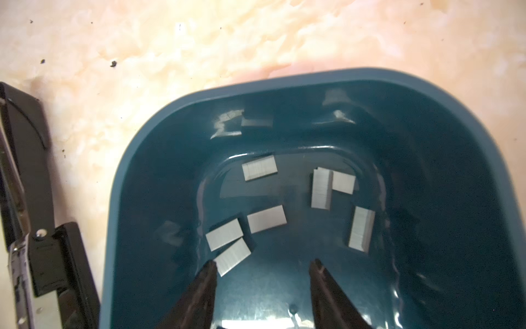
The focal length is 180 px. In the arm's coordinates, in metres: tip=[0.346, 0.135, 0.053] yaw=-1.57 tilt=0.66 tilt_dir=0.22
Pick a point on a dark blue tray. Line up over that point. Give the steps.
Dark blue tray: pixel (285, 82)
Spot straight below the gripper: (268, 249)
Offset right in the picture ≈ 0.016 m
Offset up in the picture ≈ 0.082 m
Picture right, in the arm's axes = (cos(yaw), sin(yaw)) = (cos(-1.57), sin(-1.57)) = (0.001, -1.000)
Picture up, in the arm's axes = (-sin(yaw), cos(yaw)) = (1.000, 0.001)
Move = offset right · picture right + offset up · picture up = 0.016 · (0.001, -1.000) + 0.082 · (1.000, 0.001) = (0.082, -0.016) m
New position = tip + move = (0.346, 0.135) + (0.082, -0.016) = (0.428, 0.119) m
Distance to move = √(0.082² + (-0.016)²) = 0.084 m
Lined up before the move (within 0.02 m)? 0.084 ≥ 0.02, so no
